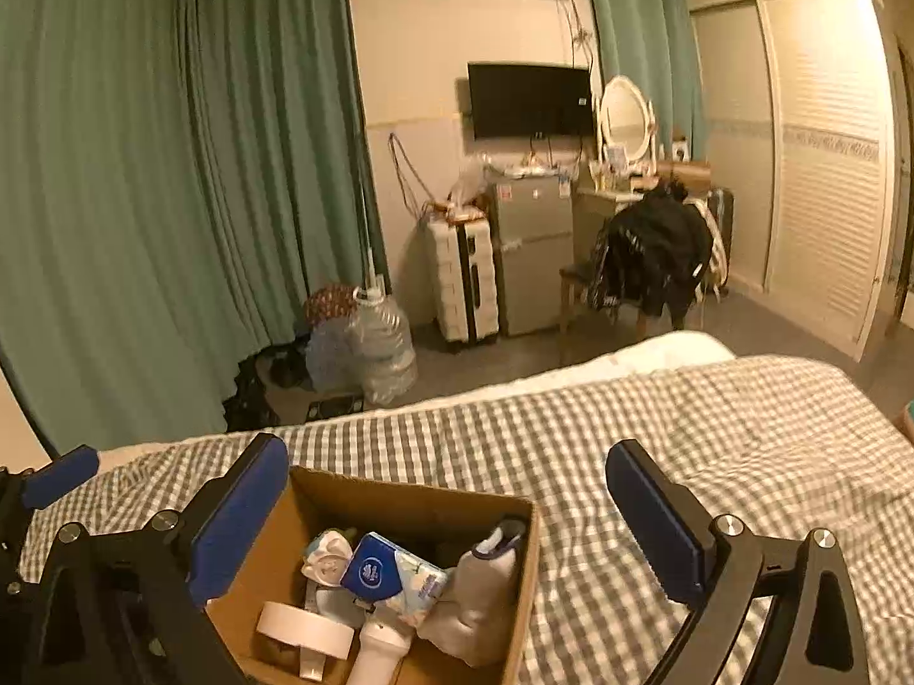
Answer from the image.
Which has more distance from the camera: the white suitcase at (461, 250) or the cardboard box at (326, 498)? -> the white suitcase
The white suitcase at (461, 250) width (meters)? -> 0.284 m
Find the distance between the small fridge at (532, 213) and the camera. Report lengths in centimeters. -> 175.5 cm
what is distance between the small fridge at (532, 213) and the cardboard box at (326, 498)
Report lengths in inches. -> 65.9 in
